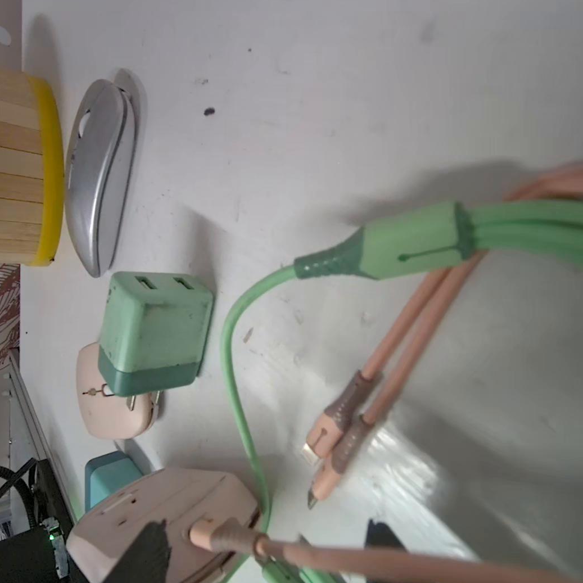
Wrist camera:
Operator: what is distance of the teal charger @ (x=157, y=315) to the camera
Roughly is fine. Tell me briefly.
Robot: The teal charger @ (x=157, y=315) has a depth from the camera of 0.15 m.
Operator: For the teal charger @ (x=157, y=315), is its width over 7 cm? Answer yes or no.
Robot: No.
